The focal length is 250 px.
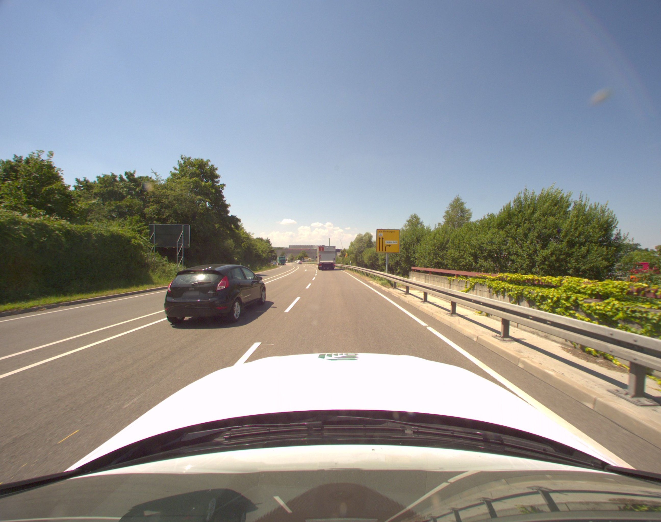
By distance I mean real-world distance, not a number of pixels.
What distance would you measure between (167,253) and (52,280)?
1379cm

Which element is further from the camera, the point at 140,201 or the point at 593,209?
the point at 140,201

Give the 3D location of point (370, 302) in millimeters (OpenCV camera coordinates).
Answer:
(1255, 1506, 8822)

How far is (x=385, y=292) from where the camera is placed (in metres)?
11.5

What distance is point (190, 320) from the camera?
15.9 feet

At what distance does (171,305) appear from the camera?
4.23 meters

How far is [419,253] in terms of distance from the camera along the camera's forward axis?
30712 millimetres

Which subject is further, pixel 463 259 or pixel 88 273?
pixel 463 259

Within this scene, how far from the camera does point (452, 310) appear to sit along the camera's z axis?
22.0 ft

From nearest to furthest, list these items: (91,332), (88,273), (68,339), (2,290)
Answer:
(68,339)
(91,332)
(2,290)
(88,273)

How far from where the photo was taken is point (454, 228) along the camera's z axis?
2790cm

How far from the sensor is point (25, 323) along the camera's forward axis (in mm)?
6412

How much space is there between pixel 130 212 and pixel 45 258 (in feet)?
44.2

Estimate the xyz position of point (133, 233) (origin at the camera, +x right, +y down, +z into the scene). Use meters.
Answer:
(-12.28, -1.59, 15.05)

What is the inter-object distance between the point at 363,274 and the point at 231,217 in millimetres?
15167

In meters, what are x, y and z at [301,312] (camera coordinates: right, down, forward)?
(-1.00, 1.55, 7.35)

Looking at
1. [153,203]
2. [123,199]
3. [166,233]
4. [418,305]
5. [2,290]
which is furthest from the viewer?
[153,203]

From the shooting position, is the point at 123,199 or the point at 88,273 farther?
the point at 123,199

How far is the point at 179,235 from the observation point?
19632 millimetres

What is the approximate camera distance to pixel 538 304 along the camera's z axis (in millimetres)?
4909

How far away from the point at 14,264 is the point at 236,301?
34.6 ft

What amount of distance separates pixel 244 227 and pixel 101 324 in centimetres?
4436

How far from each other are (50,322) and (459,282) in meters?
11.6
